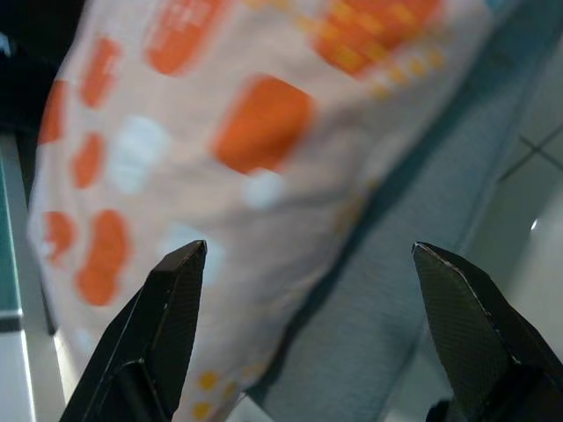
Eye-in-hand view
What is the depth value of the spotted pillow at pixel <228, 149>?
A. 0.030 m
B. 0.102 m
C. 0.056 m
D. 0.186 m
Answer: D
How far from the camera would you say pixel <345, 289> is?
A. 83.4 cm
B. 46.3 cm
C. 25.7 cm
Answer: C
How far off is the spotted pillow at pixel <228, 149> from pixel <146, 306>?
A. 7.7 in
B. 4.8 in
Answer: B
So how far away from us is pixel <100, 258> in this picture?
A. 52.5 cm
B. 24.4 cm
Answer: B
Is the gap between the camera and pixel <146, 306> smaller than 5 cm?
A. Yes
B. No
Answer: B
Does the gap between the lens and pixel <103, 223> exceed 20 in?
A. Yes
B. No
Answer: B
